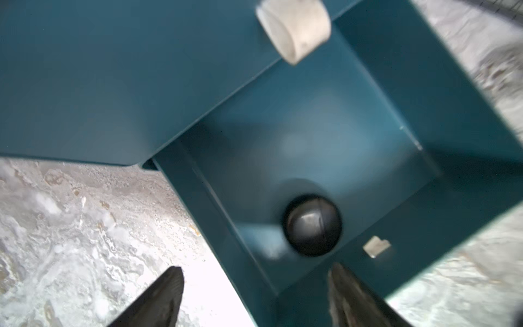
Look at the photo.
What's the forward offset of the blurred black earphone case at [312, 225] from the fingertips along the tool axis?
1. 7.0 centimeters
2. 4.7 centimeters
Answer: 2
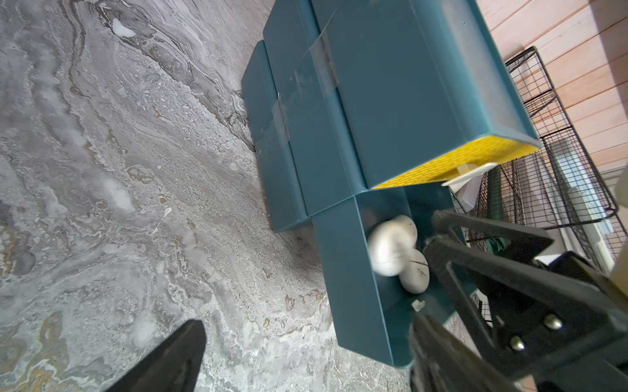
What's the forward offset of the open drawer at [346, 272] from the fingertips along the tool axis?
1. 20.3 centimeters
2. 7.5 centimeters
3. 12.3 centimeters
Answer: 2
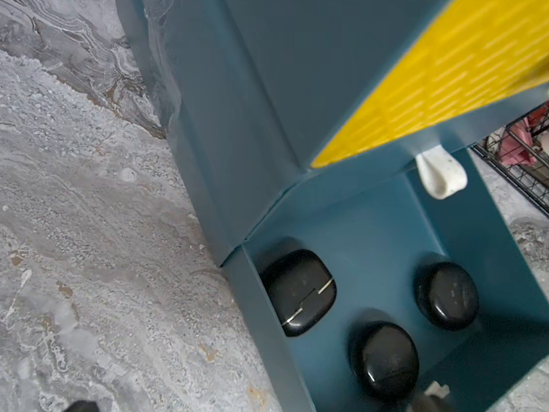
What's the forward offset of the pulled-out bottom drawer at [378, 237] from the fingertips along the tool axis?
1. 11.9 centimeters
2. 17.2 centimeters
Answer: 2
